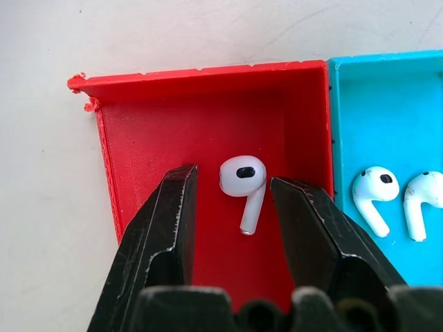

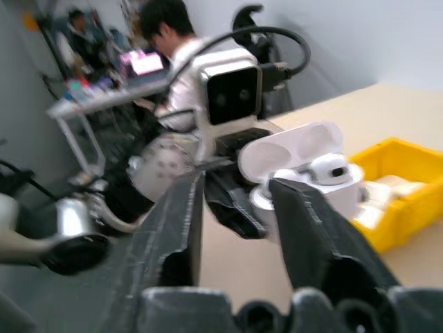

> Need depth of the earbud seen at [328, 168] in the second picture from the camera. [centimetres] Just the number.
13.1
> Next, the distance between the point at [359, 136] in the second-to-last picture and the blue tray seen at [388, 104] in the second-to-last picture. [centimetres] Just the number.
1.8
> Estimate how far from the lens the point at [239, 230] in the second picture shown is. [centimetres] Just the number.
14.0
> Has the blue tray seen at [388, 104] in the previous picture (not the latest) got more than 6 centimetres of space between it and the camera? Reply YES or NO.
YES
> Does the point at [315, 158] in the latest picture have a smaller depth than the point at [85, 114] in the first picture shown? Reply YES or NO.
NO
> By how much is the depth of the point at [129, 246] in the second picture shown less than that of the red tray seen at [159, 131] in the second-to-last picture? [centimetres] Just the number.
4.0
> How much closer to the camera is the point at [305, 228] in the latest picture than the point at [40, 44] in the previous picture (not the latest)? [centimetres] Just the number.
2.5
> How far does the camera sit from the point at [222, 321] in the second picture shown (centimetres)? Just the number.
4.5
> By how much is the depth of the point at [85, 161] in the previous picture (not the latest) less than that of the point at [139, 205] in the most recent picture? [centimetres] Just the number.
20.2
